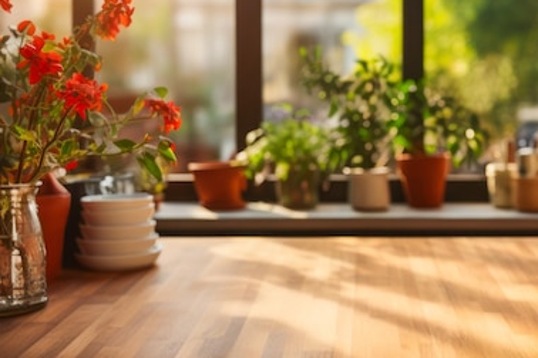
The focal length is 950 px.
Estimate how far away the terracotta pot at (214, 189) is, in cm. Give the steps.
Endpoints: (194, 184), (246, 184)
Real span ≈ 18.9 cm
Span in pixels = 246 - 194 = 52 px
Distance from the camera = focal length * real span / span in pixels = 950 * 18.9 / 52 = 345.3 cm
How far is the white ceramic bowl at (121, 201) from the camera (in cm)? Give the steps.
Endpoints: (80, 201), (154, 200)
Real span ≈ 14.7 cm
Span in pixels = sqrt((154 - 80)^2 + (201 - 200)^2) = 74 px
Distance from the camera = focal length * real span / span in pixels = 950 * 14.7 / 74 = 188.7 cm
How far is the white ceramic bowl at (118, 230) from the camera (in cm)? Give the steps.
Endpoints: (80, 233), (155, 227)
Real span ≈ 15.2 cm
Span in pixels = sqrt((155 - 80)^2 + (233 - 227)^2) = 75 px
Distance from the camera = focal length * real span / span in pixels = 950 * 15.2 / 75 = 192.5 cm
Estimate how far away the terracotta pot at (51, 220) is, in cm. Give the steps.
Endpoints: (53, 173), (53, 279)
Real span ≈ 20.5 cm
Span in pixels = 279 - 173 = 106 px
Distance from the camera = focal length * real span / span in pixels = 950 * 20.5 / 106 = 183.7 cm
